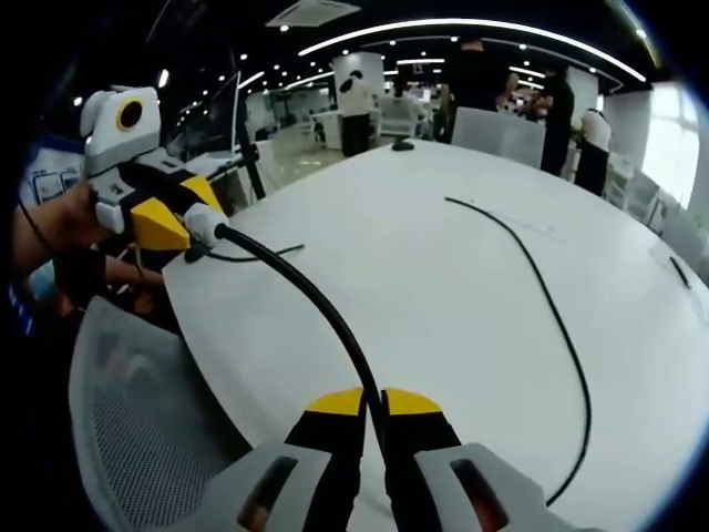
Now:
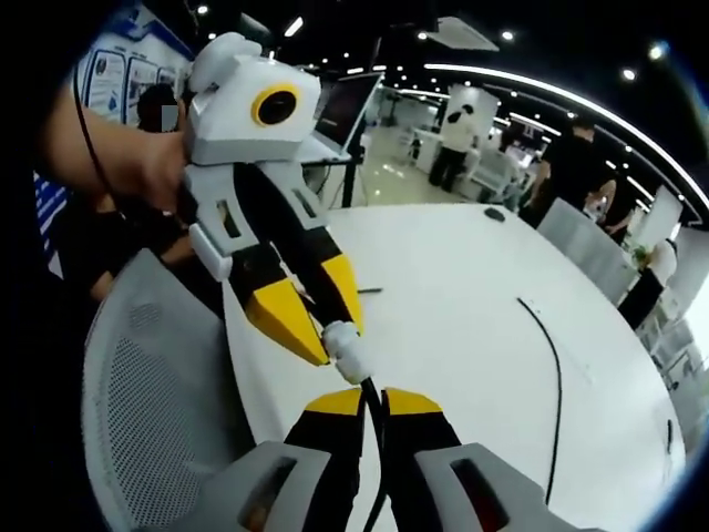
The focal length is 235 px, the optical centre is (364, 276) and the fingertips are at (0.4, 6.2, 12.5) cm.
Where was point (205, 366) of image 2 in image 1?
[175, 379]
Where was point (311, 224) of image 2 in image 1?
[172, 170]
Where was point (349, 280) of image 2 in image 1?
[205, 188]
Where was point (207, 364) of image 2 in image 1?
[177, 379]
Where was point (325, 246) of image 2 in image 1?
[182, 176]
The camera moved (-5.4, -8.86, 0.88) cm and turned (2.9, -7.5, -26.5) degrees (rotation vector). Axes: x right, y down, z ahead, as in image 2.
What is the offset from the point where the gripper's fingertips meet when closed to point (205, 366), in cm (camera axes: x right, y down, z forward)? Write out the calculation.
In image 1: (175, 379)
Lens distortion: too large to triangulate
Depth by eye: about 23.3 cm
Right of the camera: about -20.3 cm
Down from the camera: about 11.5 cm
Offset = (right, down, depth) - fingertips = (-20.3, 11.5, 23.3) - (0.4, 6.2, 12.5) = (-20.7, 5.3, 10.8) cm
Would the fingertips close on that exact spot? no
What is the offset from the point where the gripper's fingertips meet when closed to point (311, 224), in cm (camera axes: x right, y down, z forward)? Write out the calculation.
In image 1: (172, 170)
Lens distortion: too large to triangulate
Depth by eye: about 13.4 cm
Right of the camera: about -3.1 cm
Down from the camera: about -3.1 cm
Offset = (right, down, depth) - fingertips = (-3.1, -3.1, 13.4) - (0.4, 6.2, 12.5) = (-3.5, -9.3, 0.9) cm
Would the fingertips close on that exact spot? no
